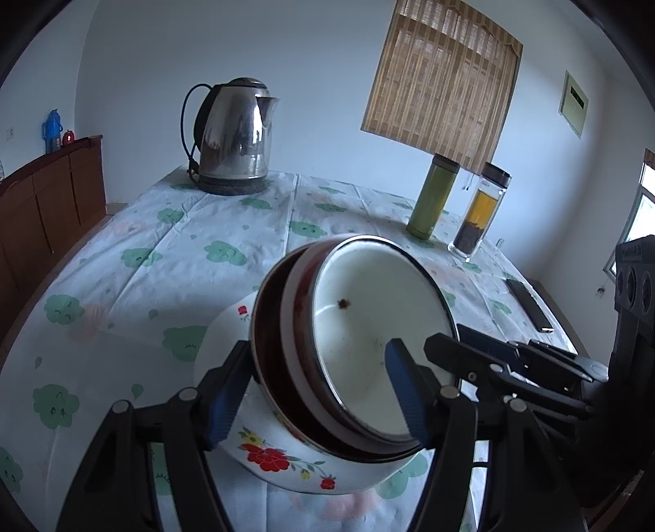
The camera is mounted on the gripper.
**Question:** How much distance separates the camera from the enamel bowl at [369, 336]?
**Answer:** about 0.16m

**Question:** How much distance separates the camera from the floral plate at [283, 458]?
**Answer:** about 0.12m

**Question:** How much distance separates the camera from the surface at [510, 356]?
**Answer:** about 0.12m

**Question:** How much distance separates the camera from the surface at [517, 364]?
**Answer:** about 0.11m

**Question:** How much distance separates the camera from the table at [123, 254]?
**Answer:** about 0.26m

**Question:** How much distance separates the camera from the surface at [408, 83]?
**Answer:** about 1.29m

